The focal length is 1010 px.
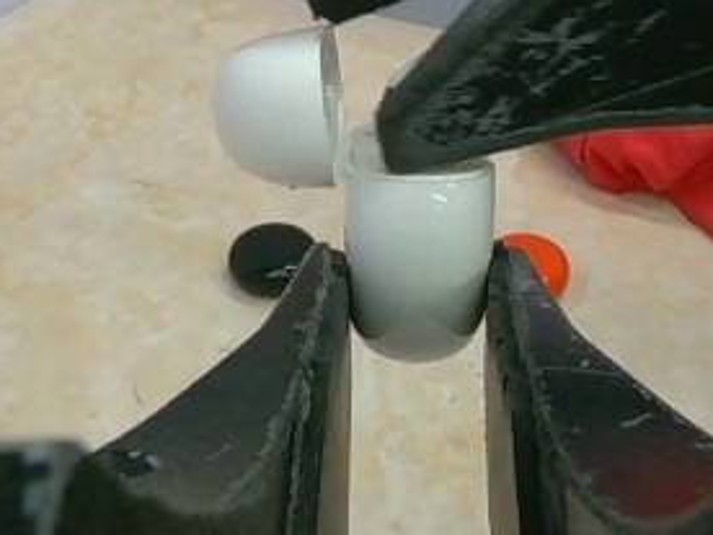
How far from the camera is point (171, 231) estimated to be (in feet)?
1.96

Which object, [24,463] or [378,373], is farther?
[378,373]

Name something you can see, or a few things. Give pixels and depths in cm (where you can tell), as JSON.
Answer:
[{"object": "white charging case", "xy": [419, 254], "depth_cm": 13.0}, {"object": "orange disc", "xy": [541, 259]}]

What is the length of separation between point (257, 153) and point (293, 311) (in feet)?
0.09

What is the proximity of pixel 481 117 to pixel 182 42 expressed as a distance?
68.8 cm

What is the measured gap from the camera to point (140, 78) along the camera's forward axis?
0.73 meters

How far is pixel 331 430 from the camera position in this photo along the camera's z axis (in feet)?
0.38

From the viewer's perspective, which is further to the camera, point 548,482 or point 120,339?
point 120,339

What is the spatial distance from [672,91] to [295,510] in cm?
7.3

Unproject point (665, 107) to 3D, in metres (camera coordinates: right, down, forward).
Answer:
(0.040, -0.020, 0.126)

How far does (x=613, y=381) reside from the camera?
0.323ft

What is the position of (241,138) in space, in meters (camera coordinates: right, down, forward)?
(-0.015, -0.018, 0.136)

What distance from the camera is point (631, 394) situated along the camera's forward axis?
0.10 meters

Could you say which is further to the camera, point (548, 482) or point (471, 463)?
point (471, 463)

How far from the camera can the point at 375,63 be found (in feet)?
2.45

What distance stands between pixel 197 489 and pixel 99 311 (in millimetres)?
490

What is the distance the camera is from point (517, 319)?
11.9 cm

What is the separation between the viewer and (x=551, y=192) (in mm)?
619
